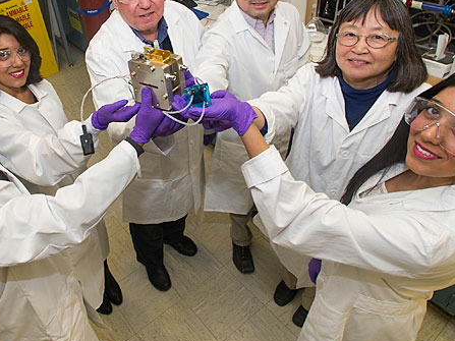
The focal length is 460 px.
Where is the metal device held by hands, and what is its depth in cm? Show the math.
Position in the image: (158, 74)
Edges: (136, 52), (178, 94)
Size in the image = √((178 − 136)² + (94 − 52)²) = 59 px
True size ≈ 10.6 cm
Depth = focal length × true size / size in the image = 460 × 10.6 / 59 = 82.6 cm
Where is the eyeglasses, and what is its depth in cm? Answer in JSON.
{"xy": [452, 130], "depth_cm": 75.5}
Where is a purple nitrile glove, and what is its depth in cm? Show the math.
Position in the image: (226, 111)
Edges: (182, 112), (257, 116)
Size in the image = √((257 − 182)² + (116 − 112)²) = 75 px
True size ≈ 14.5 cm
Depth = focal length × true size / size in the image = 460 × 14.5 / 75 = 88.9 cm
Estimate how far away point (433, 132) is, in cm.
76.9
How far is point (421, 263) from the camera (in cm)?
73.3
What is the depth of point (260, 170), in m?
0.82
